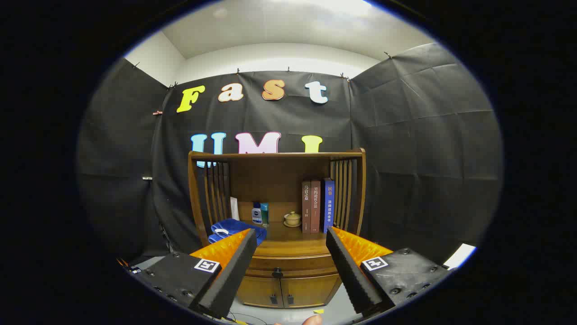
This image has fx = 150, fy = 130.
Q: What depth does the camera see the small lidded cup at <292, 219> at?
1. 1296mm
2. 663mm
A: 2
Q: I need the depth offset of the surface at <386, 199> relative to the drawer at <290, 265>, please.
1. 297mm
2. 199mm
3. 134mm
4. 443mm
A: 4
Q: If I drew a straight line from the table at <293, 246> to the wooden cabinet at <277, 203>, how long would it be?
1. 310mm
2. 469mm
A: 1
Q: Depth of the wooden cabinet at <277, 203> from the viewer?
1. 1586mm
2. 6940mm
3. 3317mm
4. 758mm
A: 4
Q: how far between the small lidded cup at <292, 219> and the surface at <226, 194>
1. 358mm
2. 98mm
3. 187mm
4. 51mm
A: 1
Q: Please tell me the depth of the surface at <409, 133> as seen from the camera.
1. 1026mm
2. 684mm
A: 2
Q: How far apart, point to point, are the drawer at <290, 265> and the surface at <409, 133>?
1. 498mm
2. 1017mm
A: 2
